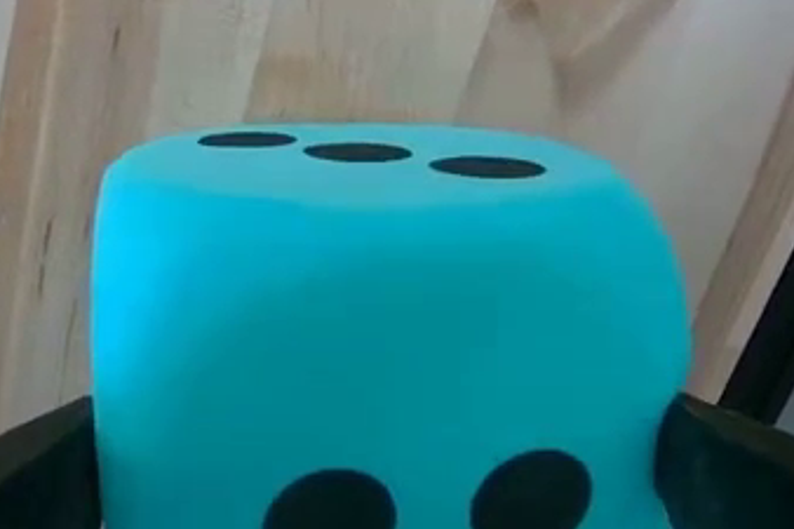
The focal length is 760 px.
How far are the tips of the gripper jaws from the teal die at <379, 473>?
approximately 0.016 metres
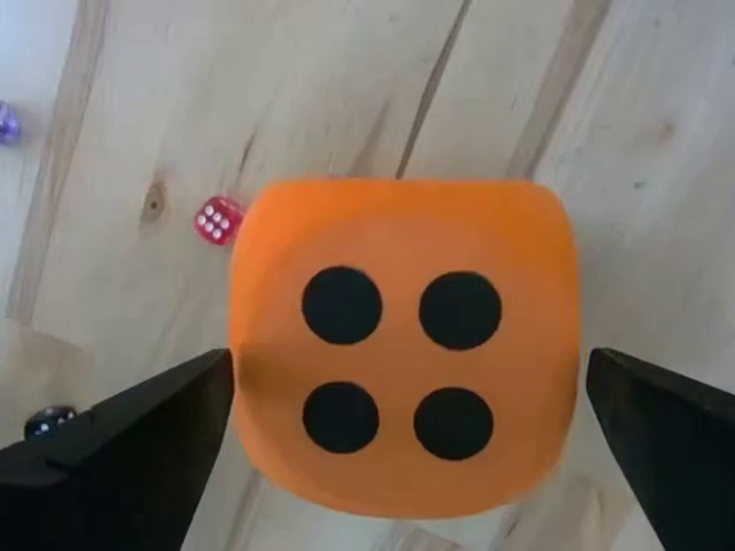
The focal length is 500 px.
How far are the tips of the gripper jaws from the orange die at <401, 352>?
approximately 0.004 metres
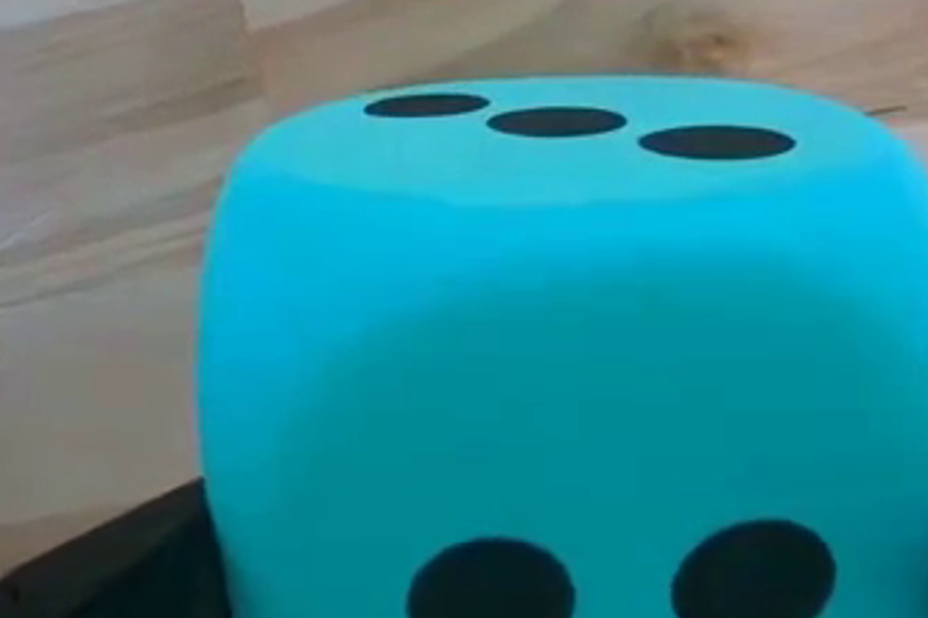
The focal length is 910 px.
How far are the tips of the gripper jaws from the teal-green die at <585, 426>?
approximately 0.032 metres
